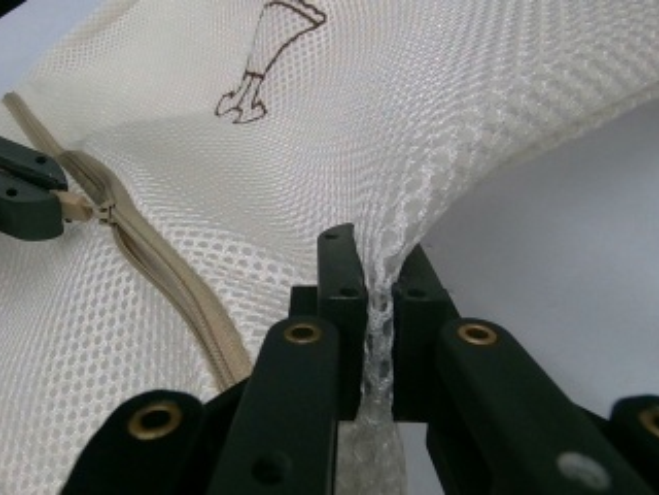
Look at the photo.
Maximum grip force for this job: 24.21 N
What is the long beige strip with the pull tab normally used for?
It is used to open and close a fabric item such as a bag.
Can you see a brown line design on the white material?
Yes, near the top.
depth check: the surface at (x=447, y=388) beyond the surface at (x=27, y=190)?
No.
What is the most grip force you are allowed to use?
24.21 N
What's the camera's distance to the slider at pixel (x=81, y=207) (centimetres)?
14.9
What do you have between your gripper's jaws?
White mesh fabric
